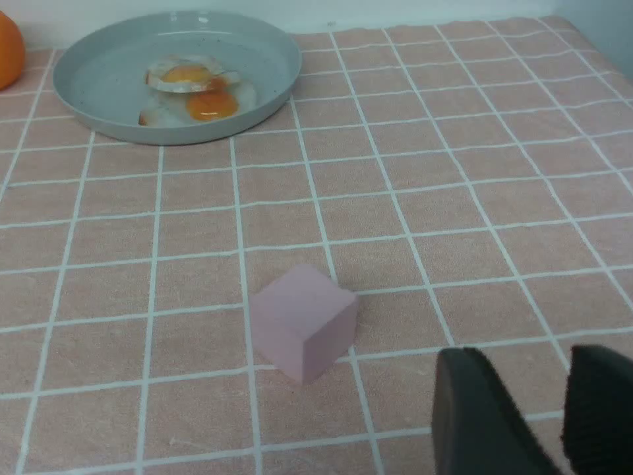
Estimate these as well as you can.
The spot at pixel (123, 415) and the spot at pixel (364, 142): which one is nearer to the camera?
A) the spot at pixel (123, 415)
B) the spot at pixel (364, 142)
A

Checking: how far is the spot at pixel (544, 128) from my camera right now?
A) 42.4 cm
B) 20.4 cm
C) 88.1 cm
A

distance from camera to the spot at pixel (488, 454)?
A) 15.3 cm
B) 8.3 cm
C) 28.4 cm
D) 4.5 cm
B

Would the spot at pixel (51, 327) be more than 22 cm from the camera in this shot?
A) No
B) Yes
B

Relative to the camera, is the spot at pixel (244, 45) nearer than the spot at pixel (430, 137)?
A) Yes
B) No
B

